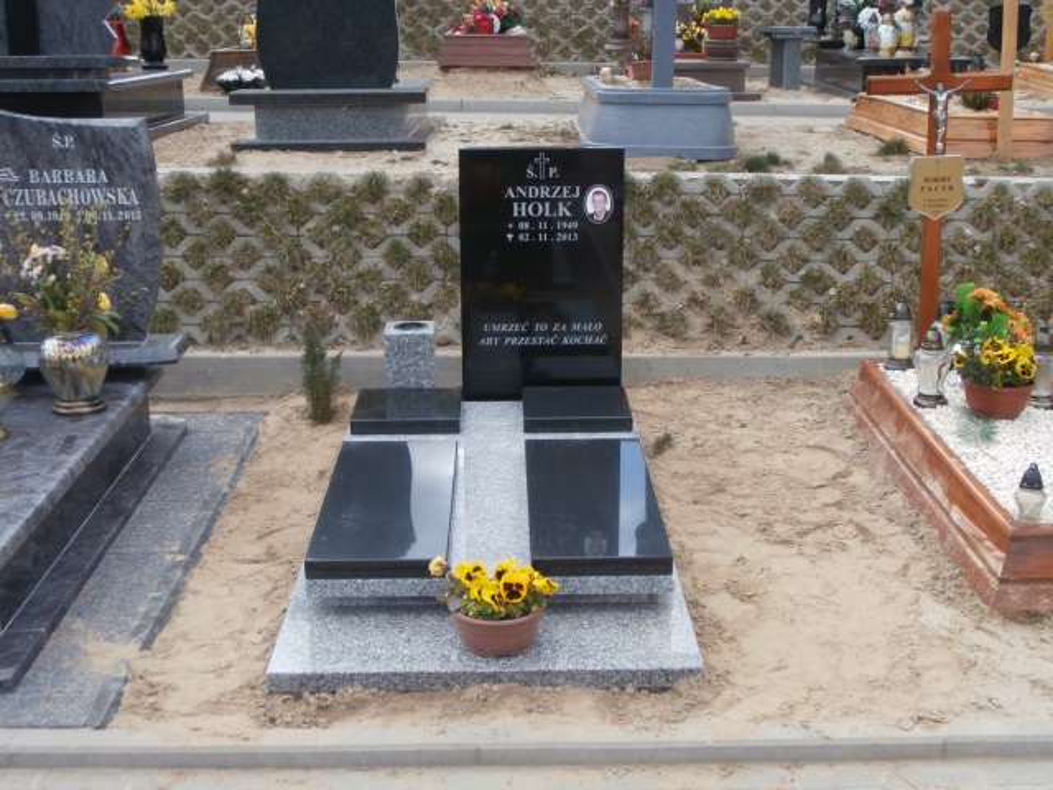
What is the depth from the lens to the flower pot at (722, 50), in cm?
959.3
